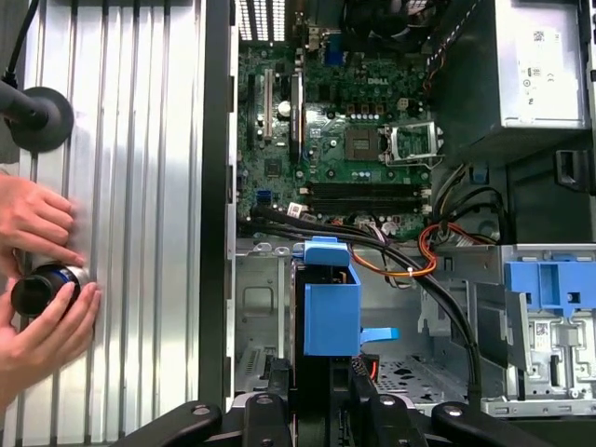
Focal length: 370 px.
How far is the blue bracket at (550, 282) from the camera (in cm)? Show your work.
Actual span: about 4.0 cm
Opposite edges: (550, 262), (550, 310)
Apparent span = 310 - 262 = 48 px
Depth = focal length * actual span / apparent span = 370 * 4.0 / 48 = 30.8 cm
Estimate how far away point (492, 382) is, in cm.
32.3
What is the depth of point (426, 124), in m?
0.449
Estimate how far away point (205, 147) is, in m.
0.293
